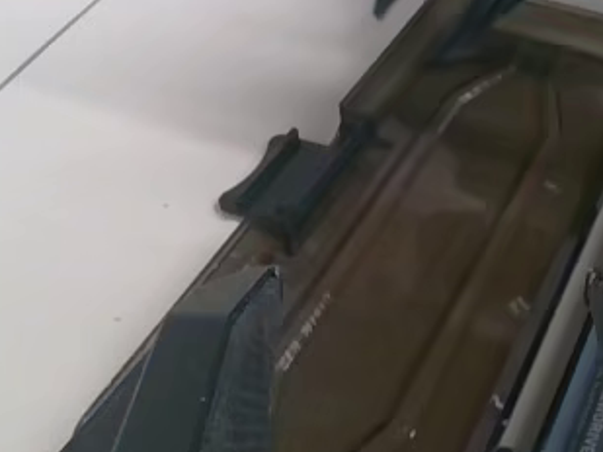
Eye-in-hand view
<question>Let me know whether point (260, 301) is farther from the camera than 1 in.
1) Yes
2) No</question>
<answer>1</answer>
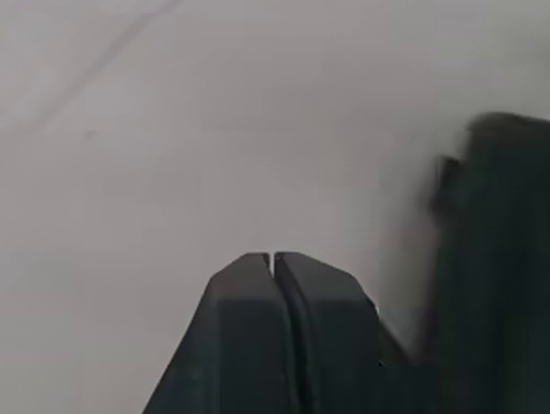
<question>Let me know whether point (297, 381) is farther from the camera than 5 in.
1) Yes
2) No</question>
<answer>2</answer>
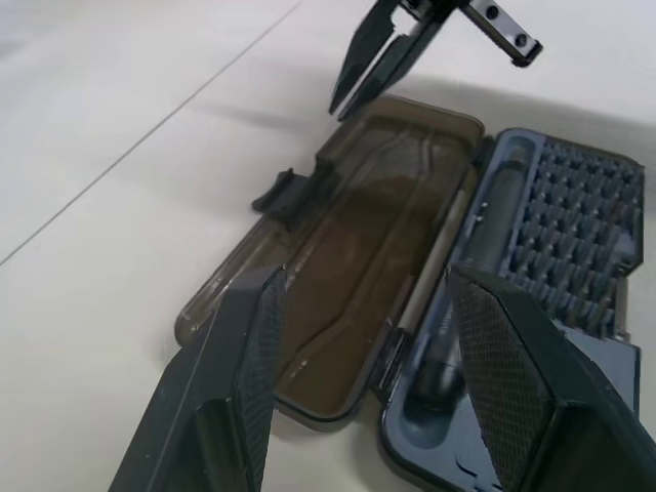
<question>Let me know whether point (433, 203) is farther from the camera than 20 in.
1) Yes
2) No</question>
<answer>2</answer>
